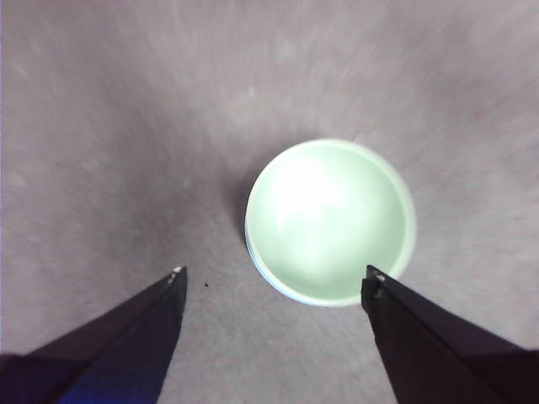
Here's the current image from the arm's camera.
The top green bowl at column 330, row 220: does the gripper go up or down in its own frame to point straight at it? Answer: down
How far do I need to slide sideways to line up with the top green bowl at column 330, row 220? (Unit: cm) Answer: right 5.7
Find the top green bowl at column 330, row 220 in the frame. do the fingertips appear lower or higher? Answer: lower
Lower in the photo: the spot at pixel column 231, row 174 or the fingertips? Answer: the fingertips
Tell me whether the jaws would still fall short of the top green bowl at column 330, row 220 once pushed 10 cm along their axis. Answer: yep
